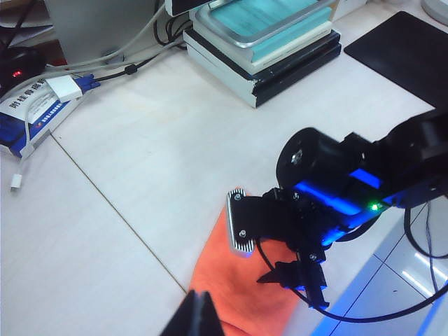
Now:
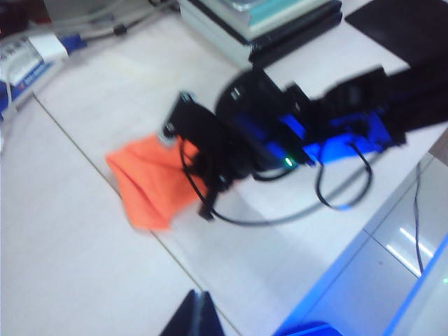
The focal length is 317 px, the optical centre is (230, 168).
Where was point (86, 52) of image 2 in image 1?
[99, 91]
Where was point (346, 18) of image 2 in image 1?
[344, 49]
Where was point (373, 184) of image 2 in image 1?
hidden
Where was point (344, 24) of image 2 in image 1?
[343, 56]
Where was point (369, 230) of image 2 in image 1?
[381, 257]
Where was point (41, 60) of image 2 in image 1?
[58, 100]
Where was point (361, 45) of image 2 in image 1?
[361, 75]
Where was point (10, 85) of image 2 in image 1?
[28, 124]
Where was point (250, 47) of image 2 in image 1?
[254, 82]
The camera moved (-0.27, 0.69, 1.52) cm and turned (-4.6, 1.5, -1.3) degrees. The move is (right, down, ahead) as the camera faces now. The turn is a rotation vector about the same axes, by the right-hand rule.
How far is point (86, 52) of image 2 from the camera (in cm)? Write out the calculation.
Same point in image 1: (99, 91)
Lens distortion: small
Without the rotation = (99, 91) rotated by (4.6, -1.5, 1.3) degrees = (88, 59)
Shift in y = 59 - 52 = 7 px, too small to triangulate
Estimated depth ≈ 57.7 cm
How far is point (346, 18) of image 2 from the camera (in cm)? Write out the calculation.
Same point in image 1: (344, 49)
Lens distortion: small
Without the rotation = (344, 49) rotated by (4.6, -1.5, 1.3) degrees = (341, 23)
Shift in x = 341 - 346 = -5 px, too small to triangulate
Estimated depth ≈ 74.6 cm
